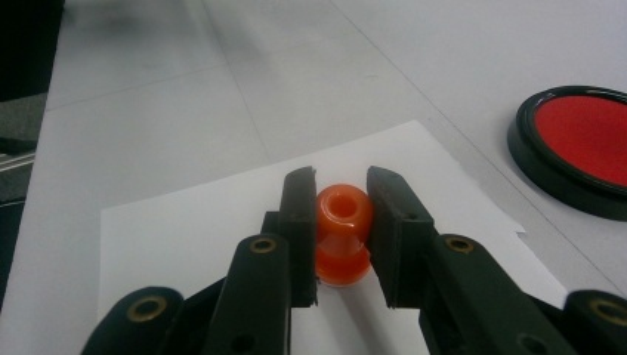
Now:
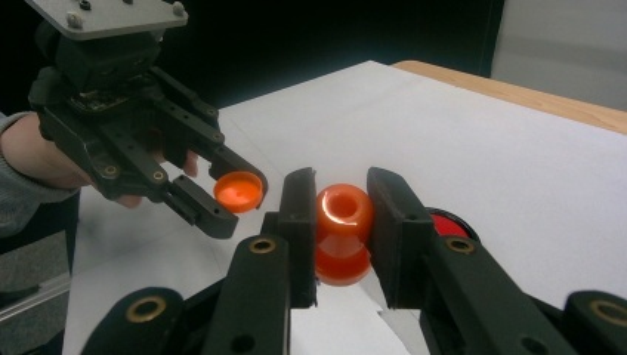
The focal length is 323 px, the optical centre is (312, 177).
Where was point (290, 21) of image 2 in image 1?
out of view
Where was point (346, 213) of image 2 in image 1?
moved
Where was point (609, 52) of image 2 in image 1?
out of view
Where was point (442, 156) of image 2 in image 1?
[603, 25]
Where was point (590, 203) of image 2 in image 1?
out of view
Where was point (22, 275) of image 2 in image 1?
[34, 126]
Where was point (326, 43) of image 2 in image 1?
out of view
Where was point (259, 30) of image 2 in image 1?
out of view
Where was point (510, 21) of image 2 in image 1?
out of view
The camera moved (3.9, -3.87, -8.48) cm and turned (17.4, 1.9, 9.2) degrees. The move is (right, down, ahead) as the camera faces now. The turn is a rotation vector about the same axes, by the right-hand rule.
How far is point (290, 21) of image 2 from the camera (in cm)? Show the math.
In image 1: out of view, so can't triangulate
Estimated depth ~ 69.7 cm
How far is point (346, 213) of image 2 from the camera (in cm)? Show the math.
In image 1: it moved, so can't triangulate
Estimated depth ~ 8.6 cm
